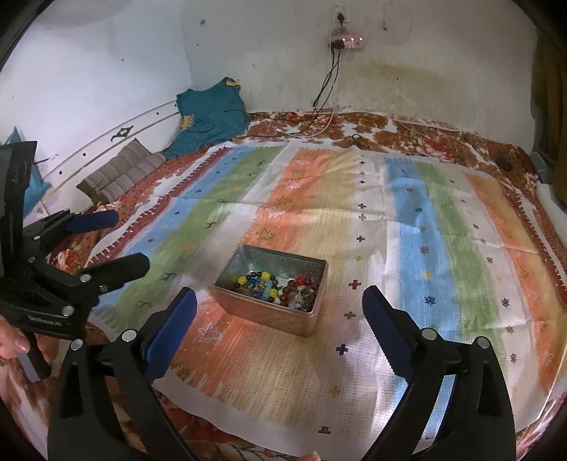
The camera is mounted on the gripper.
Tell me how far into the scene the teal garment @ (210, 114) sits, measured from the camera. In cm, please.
97.3 cm.
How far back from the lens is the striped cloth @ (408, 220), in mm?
420 mm.
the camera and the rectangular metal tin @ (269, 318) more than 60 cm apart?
No.
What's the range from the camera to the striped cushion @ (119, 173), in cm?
68.9 cm.
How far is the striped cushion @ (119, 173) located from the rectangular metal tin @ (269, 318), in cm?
85.3 cm.
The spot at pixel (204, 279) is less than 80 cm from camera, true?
Yes.
